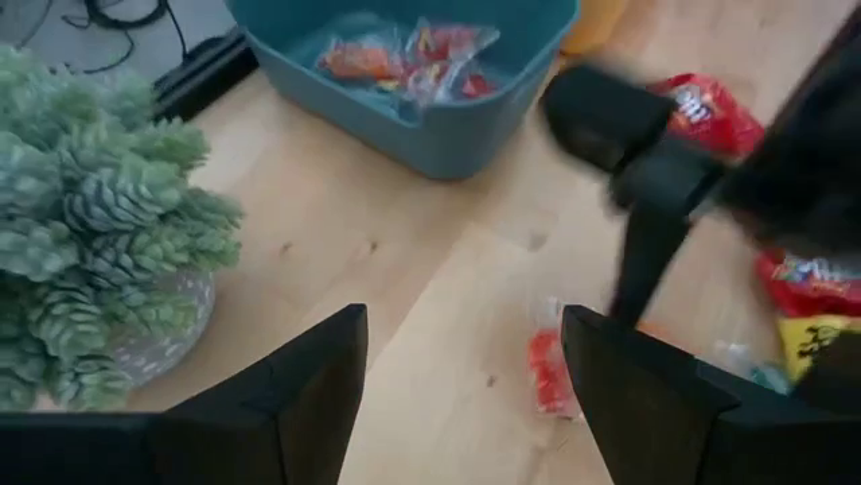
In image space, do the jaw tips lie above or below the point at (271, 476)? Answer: above
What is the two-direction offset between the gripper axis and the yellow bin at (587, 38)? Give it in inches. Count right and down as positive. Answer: +4.4, -3.7
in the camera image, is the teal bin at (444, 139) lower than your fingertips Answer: no
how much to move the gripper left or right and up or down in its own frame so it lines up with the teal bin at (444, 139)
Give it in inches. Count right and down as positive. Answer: -0.2, -1.1
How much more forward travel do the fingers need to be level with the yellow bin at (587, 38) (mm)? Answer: 285
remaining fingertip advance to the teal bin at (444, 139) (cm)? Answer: 15.0
